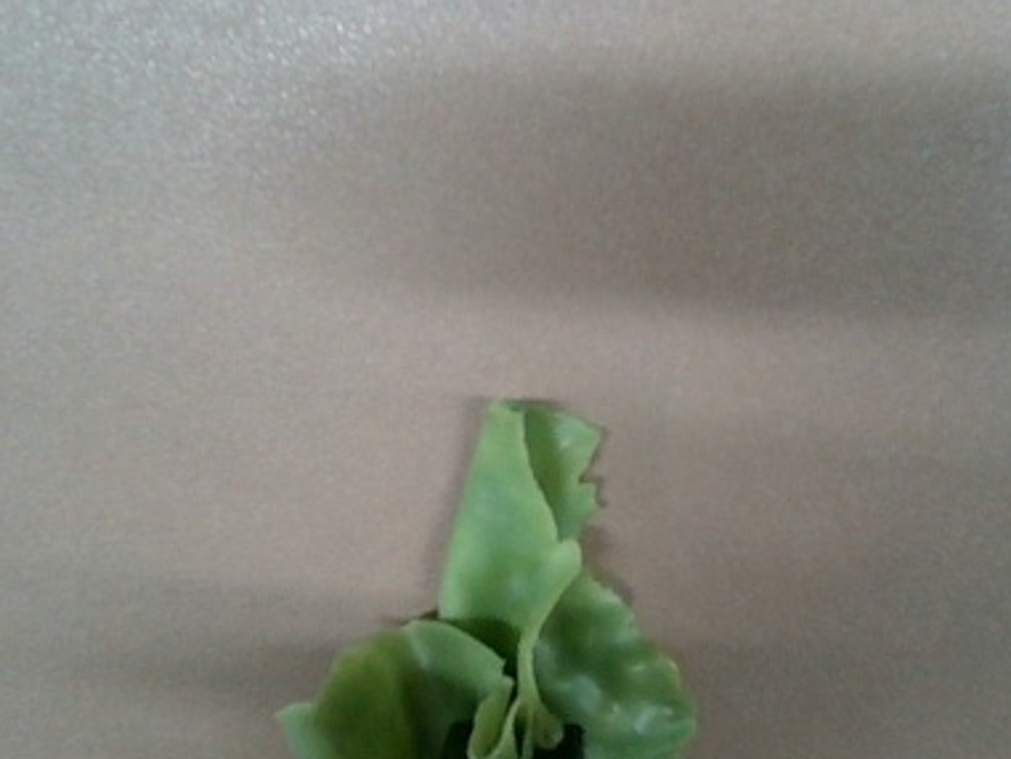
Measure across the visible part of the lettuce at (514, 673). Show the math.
Actual size ≈ 5.6 cm
Endpoints: (292, 748), (641, 631)
Apparent size = √((641 - 292)² + (748 - 631)²) = 368 px
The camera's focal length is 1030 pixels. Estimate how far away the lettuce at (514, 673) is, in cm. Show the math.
Depth = focal length · actual size / apparent size = 1030 · 5.6 / 368 = 15.7 cm
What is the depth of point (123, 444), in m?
0.15
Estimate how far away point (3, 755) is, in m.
0.17
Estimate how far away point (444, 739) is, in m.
0.16
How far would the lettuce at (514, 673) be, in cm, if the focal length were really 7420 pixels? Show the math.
Depth = focal length · actual size / apparent size = 7420 · 5.6 / 368 = 112.9 cm
